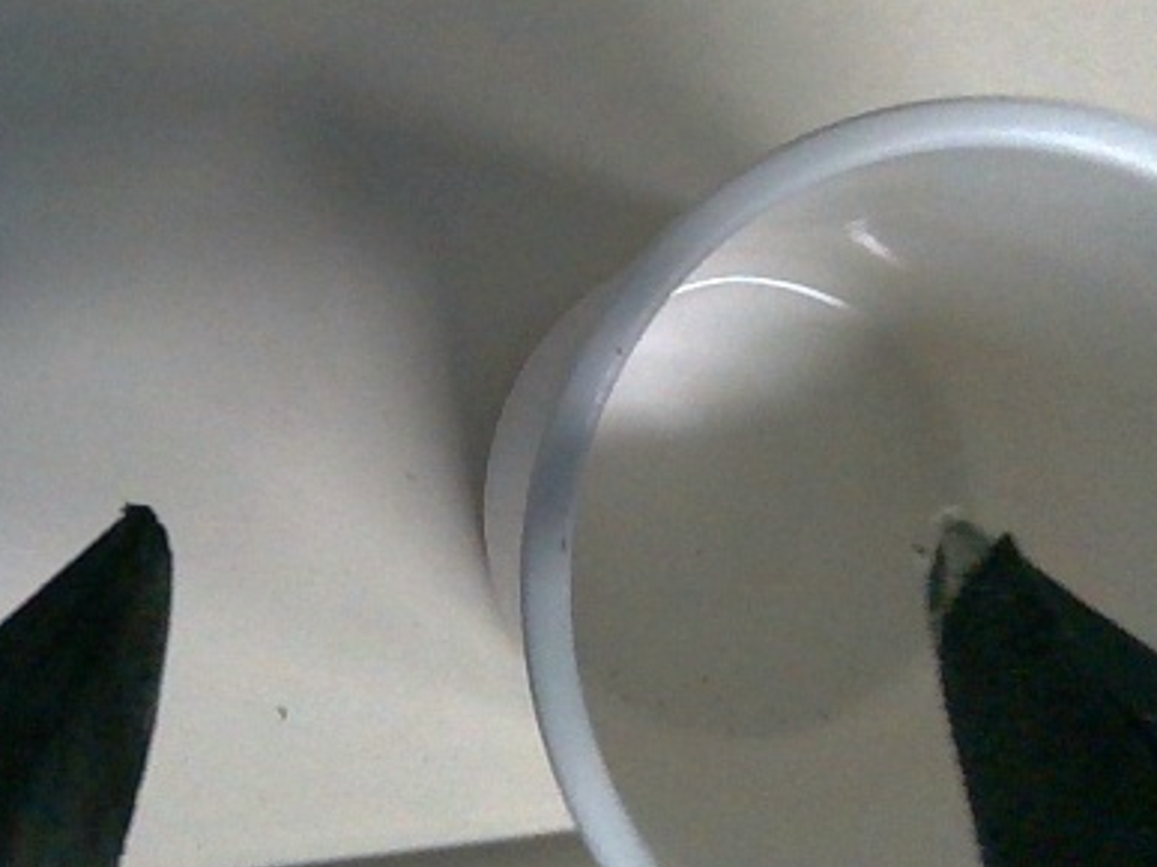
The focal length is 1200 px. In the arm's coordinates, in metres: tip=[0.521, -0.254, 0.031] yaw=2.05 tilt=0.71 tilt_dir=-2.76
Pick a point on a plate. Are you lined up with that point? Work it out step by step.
Plate: pixel (76, 13)
Going straight down, the gripper lands at: (536, 552)
Gap right in the image ≈ -0.059 m
Gap up in the image ≈ 0.081 m
Image right, in the arm's axes = (cos(yaw), sin(yaw)) = (cos(2.05), sin(2.05)) = (-0.461, 0.887)
Image up, in the arm's axes = (-sin(yaw), cos(yaw)) = (-0.887, -0.461)
Move = gap right × image right + gap up × image up = -0.059 × (-0.461, 0.887) + 0.081 × (-0.887, -0.461) = (-0.045, -0.090) m
New position = tip + move = (0.521, -0.254) + (-0.045, -0.090) = (0.476, -0.344) m
Length of the move = √((-0.045)² + (-0.090)²) = 0.101 m
Lined up (within 0.02 m)? 0.101 ≥ 0.02, so no
